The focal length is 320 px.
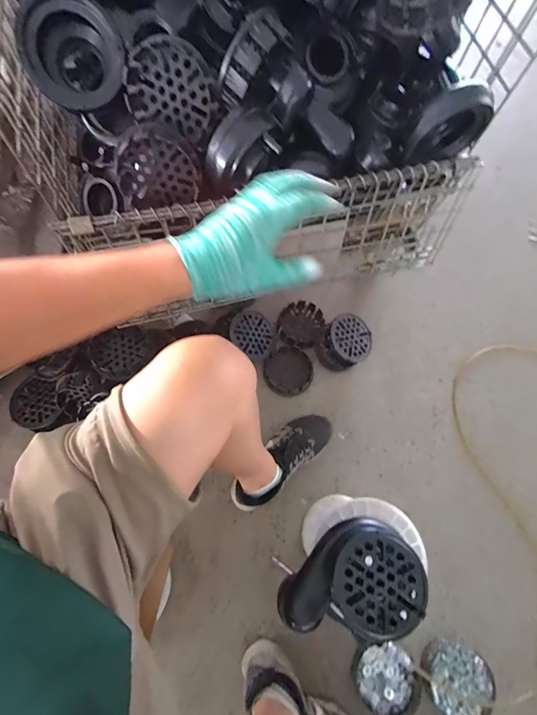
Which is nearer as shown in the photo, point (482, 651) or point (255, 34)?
point (255, 34)

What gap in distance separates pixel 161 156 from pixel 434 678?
111.0cm

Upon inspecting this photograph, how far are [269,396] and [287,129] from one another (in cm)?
57.3

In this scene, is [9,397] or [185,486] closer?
[185,486]

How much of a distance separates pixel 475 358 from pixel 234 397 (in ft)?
2.663

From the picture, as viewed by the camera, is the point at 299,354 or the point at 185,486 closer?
the point at 185,486

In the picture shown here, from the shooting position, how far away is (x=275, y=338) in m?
0.882

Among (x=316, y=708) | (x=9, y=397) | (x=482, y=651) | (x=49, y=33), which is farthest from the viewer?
(x=9, y=397)

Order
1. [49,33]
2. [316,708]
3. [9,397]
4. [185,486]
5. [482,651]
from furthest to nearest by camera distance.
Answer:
[9,397] > [482,651] > [316,708] > [49,33] > [185,486]

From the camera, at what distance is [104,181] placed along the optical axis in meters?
0.573

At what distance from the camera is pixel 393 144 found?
603mm

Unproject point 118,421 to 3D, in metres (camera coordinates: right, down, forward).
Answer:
(-0.171, 0.073, 0.370)

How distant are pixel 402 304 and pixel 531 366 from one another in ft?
1.380

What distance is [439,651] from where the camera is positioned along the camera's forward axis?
0.675 m

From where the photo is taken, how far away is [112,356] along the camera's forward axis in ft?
2.388

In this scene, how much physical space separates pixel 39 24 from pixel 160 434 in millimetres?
603

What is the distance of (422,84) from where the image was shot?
2.072 ft

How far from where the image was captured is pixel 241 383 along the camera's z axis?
401mm

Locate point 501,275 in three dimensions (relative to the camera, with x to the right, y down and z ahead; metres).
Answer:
(0.713, -0.251, 0.993)

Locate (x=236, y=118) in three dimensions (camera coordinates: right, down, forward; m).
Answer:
(-0.046, -0.348, 0.471)

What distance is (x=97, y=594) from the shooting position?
1.113 ft

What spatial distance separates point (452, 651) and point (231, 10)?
1.243 m

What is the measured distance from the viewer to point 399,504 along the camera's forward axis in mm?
781
